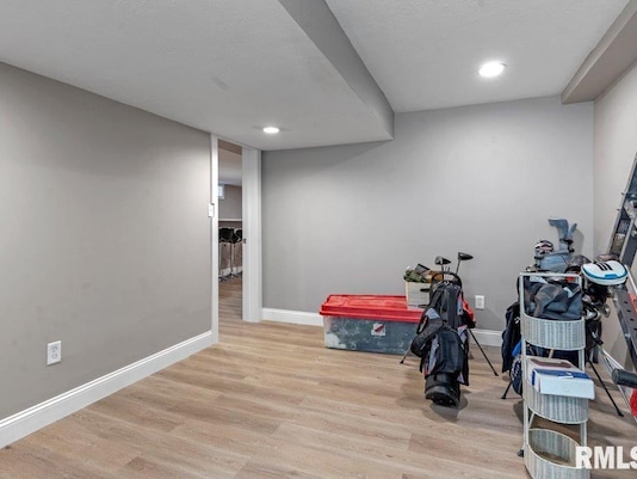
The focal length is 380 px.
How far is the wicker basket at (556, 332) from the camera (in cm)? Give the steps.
Opposite edges: (521, 329), (585, 336)
Actual span: about 30.9 cm
Span in the image = sqrt((585 - 521)^2 + (336 - 329)^2) = 64 px
Distance = focal length * actual span / span in the image = 380 * 30.9 / 64 = 183.5 cm
